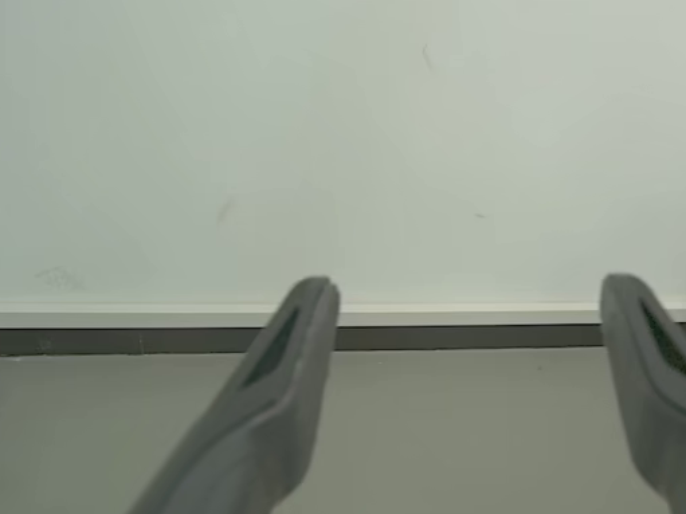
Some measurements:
**Which one is more in the foreground, pixel (501, 159) or pixel (467, 313)?**
pixel (501, 159)

**what depth is pixel (15, 219) at
Measure in centimetres.**
about 74.4 centimetres

**Estimate how far from the lens pixel (426, 164) is. Measure in centimetres.**
about 70.7 centimetres

**What distance is pixel (214, 73) from the camera at in centimetres?**
about 65.6 centimetres

**Depth estimate for pixel (530, 428), please. Measure in centimetres.**
about 74.1 centimetres

**distance from pixel (214, 73) to pixel (426, 164) in centimetres?**
about 23.2 centimetres

**From this vantage point, how far off is pixel (54, 435) in centimetres?**
about 74.1 centimetres

